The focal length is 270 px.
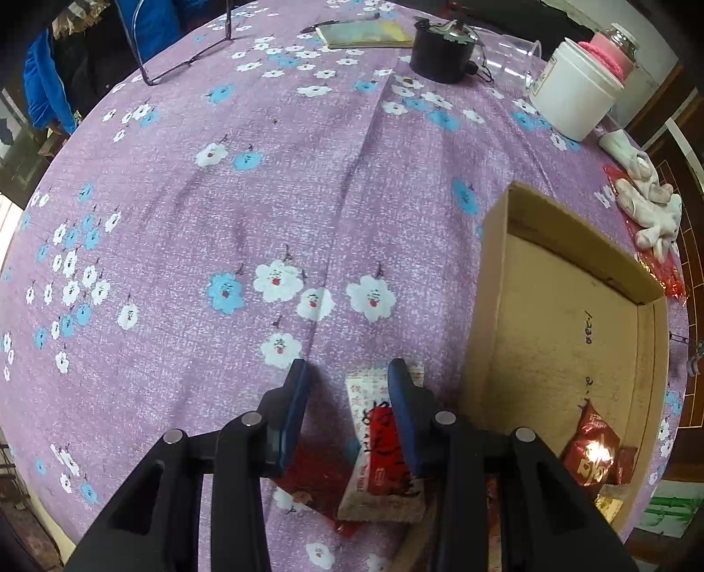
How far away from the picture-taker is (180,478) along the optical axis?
0.050 m

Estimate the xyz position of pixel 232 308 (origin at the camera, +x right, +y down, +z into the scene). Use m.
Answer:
(-0.062, 0.007, 0.133)

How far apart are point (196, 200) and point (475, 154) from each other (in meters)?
0.198

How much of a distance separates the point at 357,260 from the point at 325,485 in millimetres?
113

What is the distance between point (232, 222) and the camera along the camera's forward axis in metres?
0.146

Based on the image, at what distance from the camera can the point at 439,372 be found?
127 millimetres

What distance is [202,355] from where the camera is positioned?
0.126 meters

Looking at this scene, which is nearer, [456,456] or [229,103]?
[456,456]

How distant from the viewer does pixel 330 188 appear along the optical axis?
5.96 inches

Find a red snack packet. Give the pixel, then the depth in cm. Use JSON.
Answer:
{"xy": [312, 479], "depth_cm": 10.0}

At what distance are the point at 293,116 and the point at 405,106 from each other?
0.087 metres

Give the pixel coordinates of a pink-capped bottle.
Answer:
(614, 48)

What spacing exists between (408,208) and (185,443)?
154 millimetres

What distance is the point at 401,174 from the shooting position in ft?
0.508

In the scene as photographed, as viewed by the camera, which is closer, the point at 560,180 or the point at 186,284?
the point at 186,284

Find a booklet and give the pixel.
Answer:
(364, 32)

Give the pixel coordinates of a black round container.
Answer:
[442, 53]

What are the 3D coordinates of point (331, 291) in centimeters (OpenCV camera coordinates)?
(-0.9, -0.2, 13.8)

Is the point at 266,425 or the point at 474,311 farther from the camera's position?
the point at 474,311

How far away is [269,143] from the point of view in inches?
6.32

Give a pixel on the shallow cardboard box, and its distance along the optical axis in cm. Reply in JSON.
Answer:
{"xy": [492, 281], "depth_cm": 11.4}

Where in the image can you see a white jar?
(572, 97)

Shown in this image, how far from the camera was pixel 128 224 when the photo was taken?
143 millimetres
